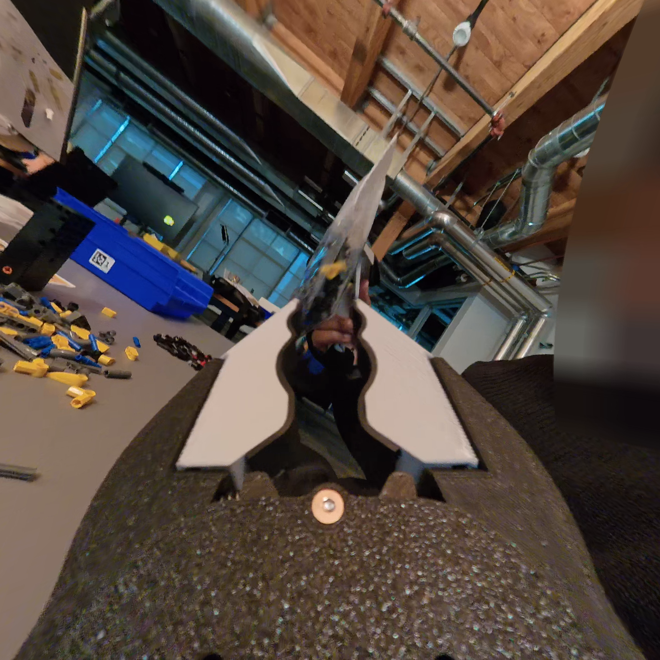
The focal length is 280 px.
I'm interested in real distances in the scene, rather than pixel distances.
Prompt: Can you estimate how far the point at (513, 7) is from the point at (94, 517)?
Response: Around 3.123 m, point to point.

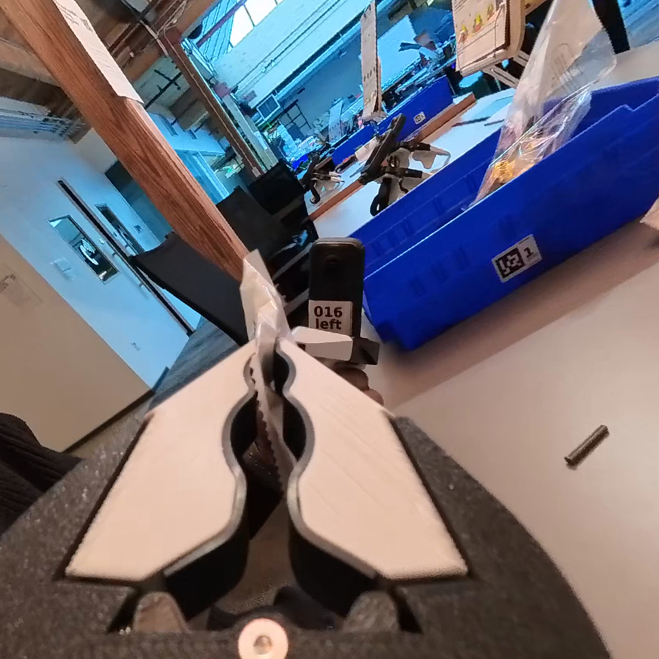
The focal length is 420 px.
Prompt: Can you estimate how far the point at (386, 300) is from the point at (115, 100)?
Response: Around 1.695 m, point to point.

